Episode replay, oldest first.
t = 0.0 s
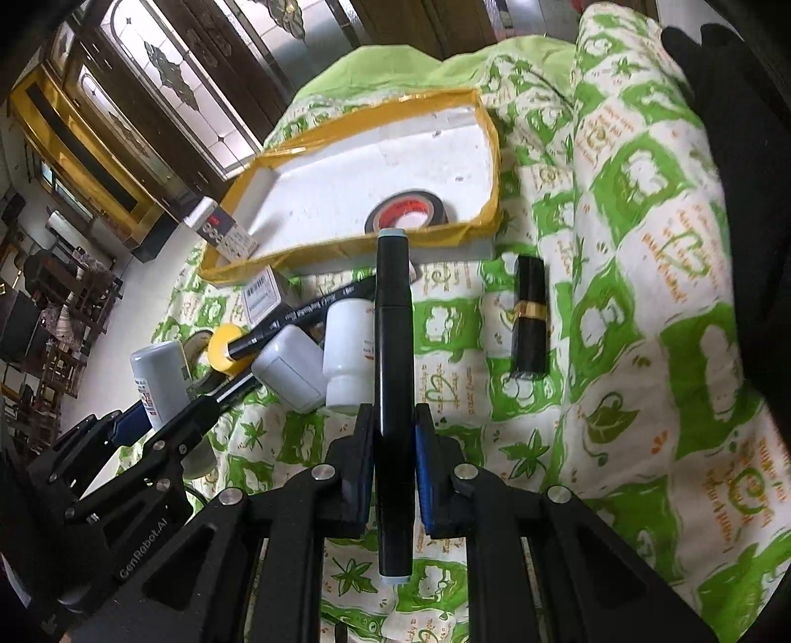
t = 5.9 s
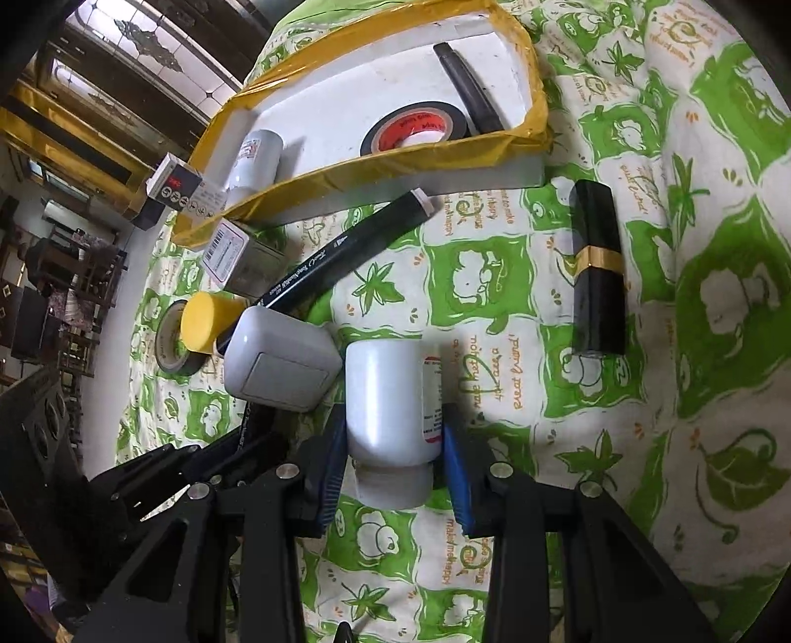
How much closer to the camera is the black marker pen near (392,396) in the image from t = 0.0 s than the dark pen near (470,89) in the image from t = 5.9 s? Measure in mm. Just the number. 24
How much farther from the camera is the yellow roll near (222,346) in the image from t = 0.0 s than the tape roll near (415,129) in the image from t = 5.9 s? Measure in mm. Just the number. 63
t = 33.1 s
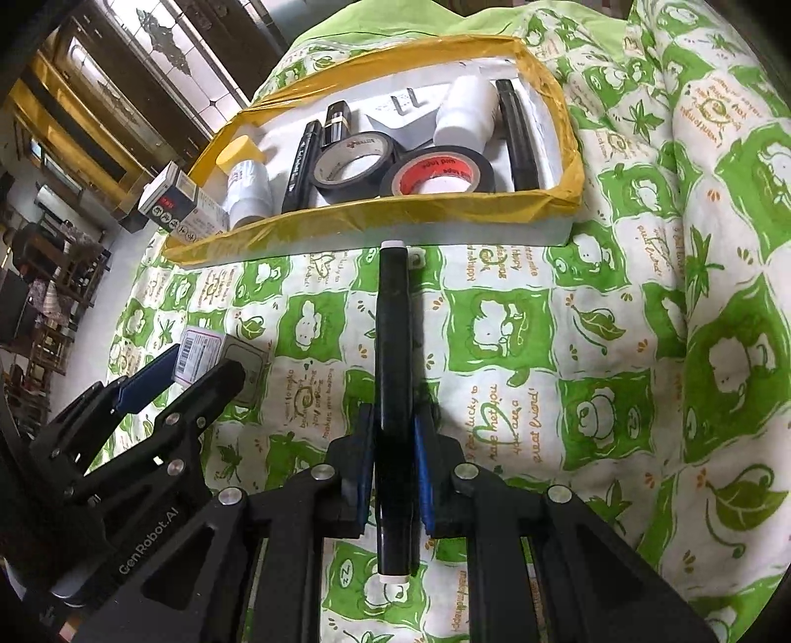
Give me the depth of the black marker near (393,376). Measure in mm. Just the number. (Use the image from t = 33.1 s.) 115
